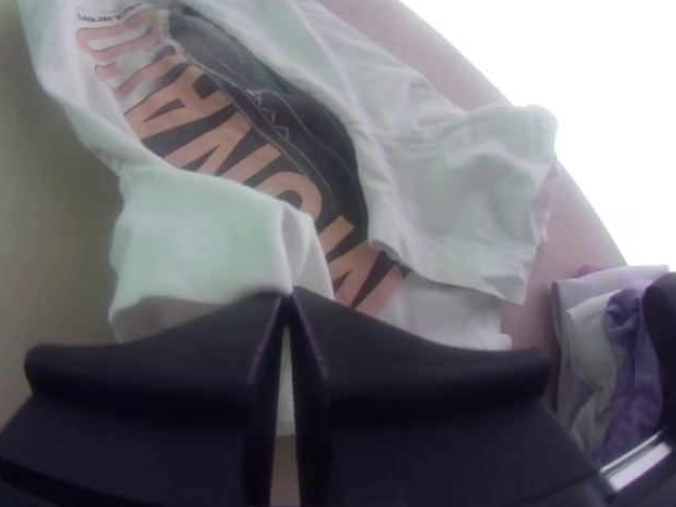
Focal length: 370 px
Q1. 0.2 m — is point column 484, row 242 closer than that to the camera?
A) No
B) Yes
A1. A

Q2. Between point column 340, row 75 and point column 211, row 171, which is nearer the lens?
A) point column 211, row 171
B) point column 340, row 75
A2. A

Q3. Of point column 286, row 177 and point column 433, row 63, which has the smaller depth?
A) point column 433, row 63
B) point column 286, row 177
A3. B

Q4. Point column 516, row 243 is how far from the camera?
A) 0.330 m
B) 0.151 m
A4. A

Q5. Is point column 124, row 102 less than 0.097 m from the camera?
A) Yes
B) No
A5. B

